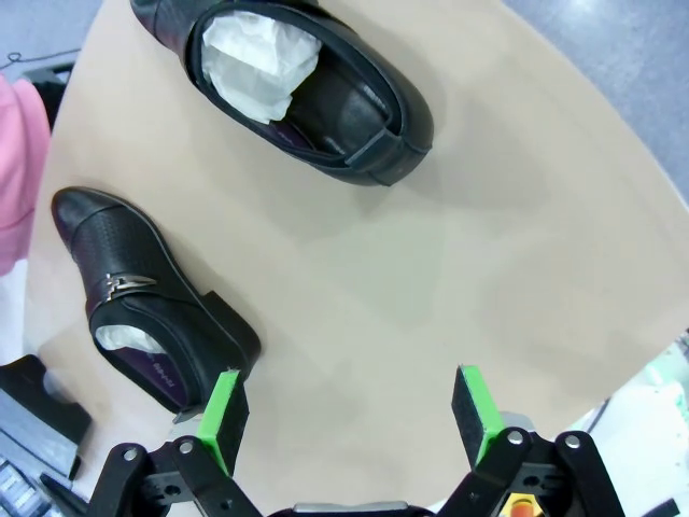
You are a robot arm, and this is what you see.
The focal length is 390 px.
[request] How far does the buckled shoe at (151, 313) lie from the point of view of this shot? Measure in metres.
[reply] I'd say 0.270 metres.
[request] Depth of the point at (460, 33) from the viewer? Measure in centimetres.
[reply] Depth: 21.2 centimetres.
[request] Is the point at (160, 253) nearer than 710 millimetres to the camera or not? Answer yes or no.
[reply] Yes.
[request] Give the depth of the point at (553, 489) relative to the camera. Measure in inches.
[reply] It's about 3.2 inches away.
